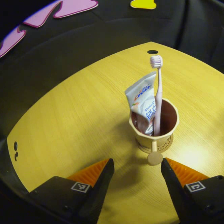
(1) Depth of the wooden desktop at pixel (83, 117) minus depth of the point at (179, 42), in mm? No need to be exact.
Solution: -215 millimetres
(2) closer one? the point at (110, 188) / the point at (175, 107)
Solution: the point at (175, 107)
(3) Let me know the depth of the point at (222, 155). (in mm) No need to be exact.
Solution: 138 millimetres
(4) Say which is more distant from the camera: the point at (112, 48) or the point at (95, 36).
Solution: the point at (112, 48)
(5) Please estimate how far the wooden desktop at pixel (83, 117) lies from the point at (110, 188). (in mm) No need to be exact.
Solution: 229 millimetres
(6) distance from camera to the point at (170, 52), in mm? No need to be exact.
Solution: 411 millimetres
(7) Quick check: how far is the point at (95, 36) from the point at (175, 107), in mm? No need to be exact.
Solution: 411 millimetres
